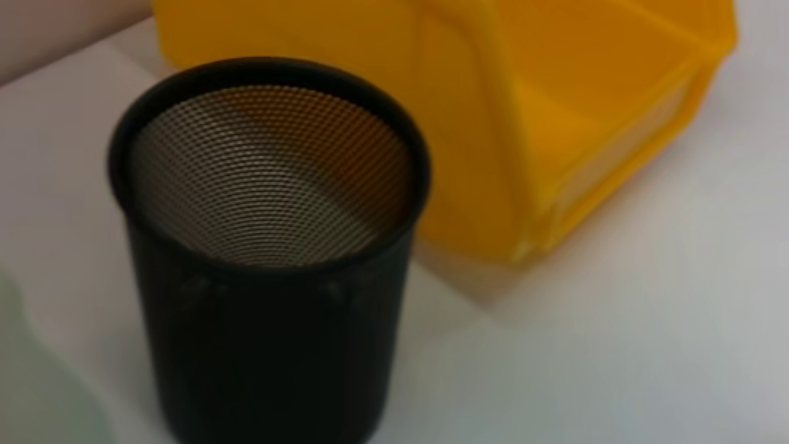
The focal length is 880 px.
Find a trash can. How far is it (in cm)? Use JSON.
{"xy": [268, 176], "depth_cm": 27.9}
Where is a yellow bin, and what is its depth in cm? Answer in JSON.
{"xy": [546, 77], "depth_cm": 40.5}
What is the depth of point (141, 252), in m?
0.222
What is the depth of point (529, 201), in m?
0.290
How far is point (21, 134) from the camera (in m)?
0.383
